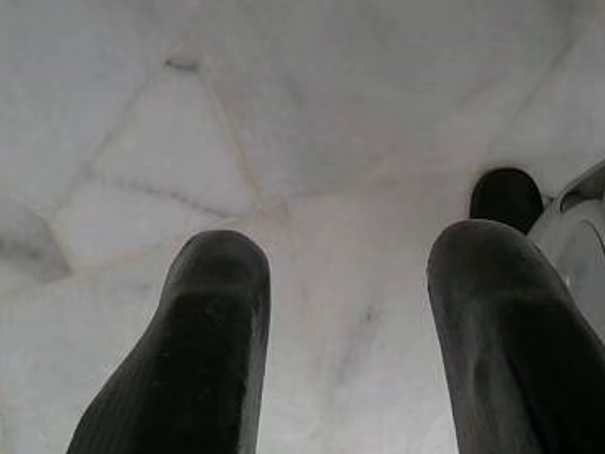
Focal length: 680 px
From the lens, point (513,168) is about 63.3 centimetres away.
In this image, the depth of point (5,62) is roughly 65.5 centimetres.
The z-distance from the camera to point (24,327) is 68.0 centimetres.
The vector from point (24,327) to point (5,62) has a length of 26.3 centimetres.
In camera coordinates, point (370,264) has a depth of 65.0 centimetres.
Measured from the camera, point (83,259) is 66.9 centimetres away.
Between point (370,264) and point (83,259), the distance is 28.2 centimetres.
